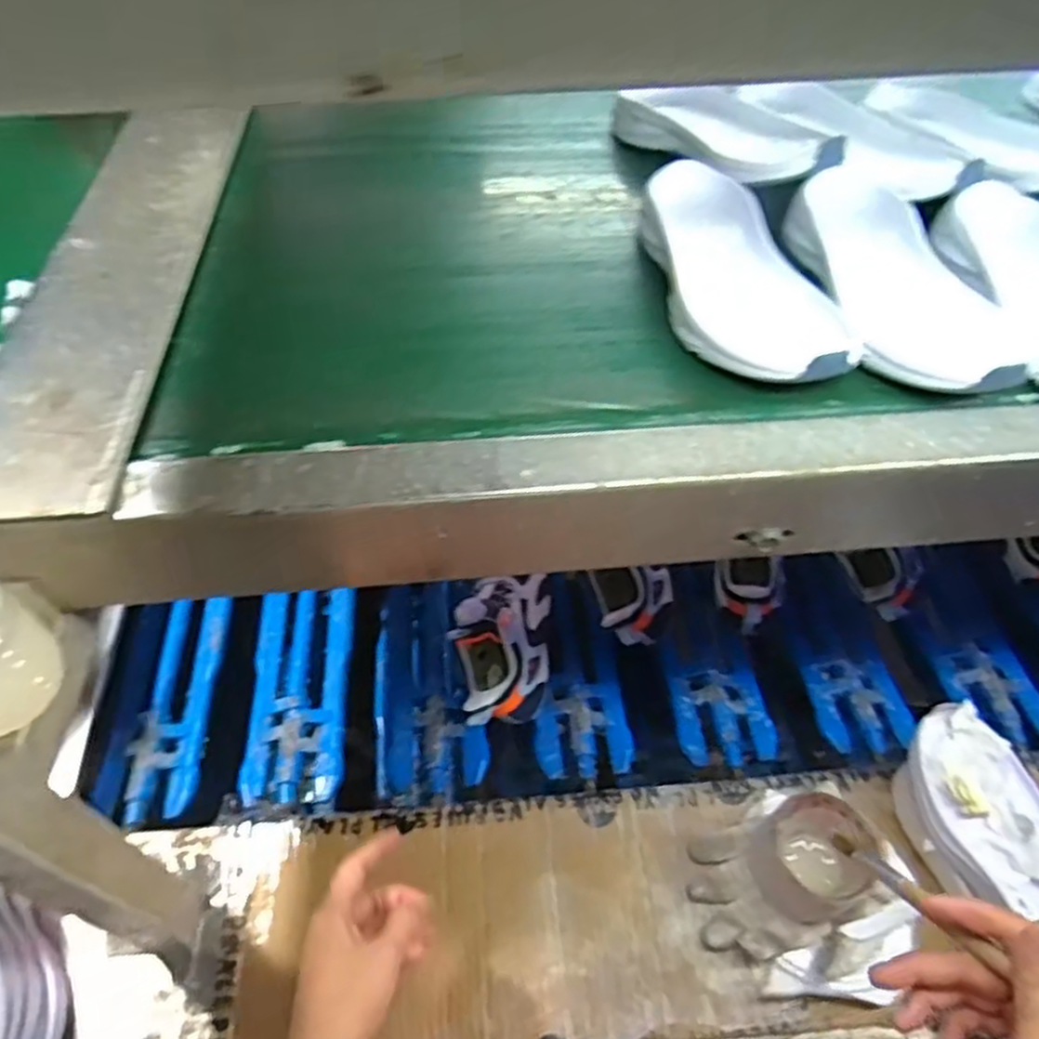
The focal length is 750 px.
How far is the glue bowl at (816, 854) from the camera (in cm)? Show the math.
Opposite edges: (746, 854), (882, 854)
Actual size ≈ 10.6 cm
Size in pixels = 882 - 746 = 136 px
Distance = focal length × actual size / size in pixels = 750 × 10.6 / 136 = 58.5 cm
